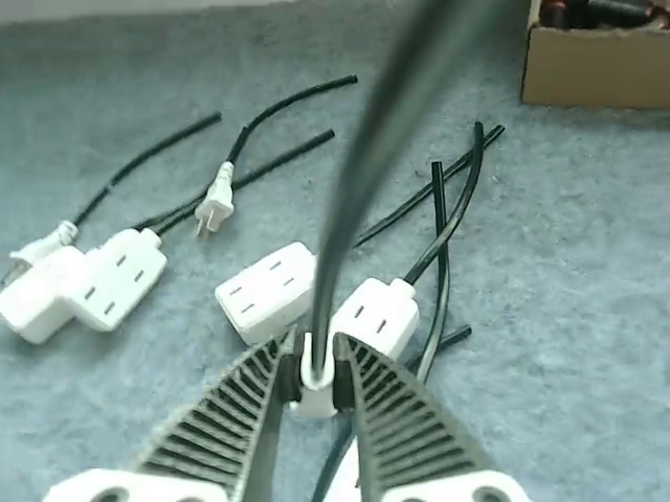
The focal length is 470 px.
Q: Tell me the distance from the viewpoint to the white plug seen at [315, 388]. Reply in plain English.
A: The white plug seen at [315, 388] sits about 114mm away.
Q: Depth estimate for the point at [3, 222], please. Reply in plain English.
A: I'd say 309mm.
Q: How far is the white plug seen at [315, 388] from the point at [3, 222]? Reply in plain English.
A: ~297mm
